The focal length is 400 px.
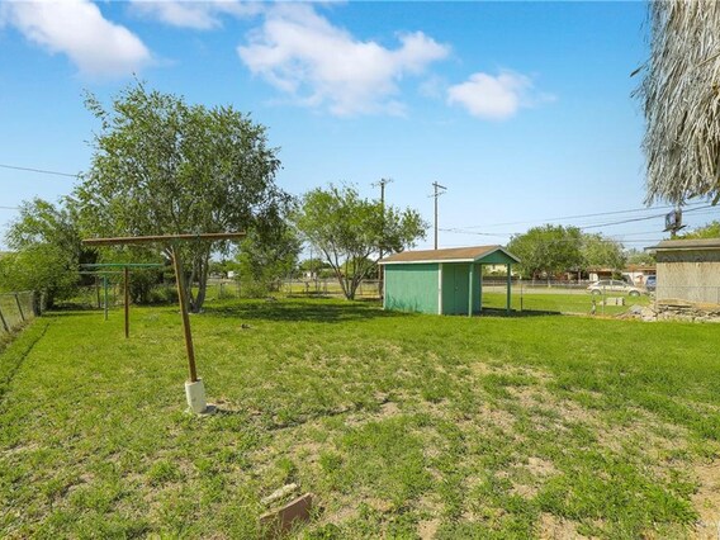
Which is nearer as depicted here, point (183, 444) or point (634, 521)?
point (634, 521)

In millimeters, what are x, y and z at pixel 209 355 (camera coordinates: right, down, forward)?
(-2925, 1664, 7725)

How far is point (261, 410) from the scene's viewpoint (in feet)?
15.6

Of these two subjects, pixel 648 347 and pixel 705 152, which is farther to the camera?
pixel 648 347

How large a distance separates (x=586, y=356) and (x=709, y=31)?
610 centimetres

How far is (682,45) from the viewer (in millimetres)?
2921

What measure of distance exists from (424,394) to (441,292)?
10.8m

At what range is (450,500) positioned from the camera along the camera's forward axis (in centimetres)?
285

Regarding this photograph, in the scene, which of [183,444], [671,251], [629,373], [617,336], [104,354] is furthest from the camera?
[671,251]

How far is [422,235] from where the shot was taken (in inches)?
1015

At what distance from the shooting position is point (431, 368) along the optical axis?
6688mm

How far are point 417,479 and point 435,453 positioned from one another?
0.56m

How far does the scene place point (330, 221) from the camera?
72.4 feet

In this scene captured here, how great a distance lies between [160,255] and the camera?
18182 mm

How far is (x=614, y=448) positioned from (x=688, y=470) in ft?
1.79

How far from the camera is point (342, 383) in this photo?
583 cm

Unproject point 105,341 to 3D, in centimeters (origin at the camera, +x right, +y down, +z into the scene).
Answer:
(-590, 166, 922)

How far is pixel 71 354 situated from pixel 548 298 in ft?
78.8

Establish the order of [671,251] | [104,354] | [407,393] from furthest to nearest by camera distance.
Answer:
[671,251] → [104,354] → [407,393]

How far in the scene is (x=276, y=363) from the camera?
23.4 feet

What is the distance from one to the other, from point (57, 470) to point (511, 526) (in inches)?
142

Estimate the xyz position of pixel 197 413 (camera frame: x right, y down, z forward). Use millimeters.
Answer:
(-1866, 1647, 4547)
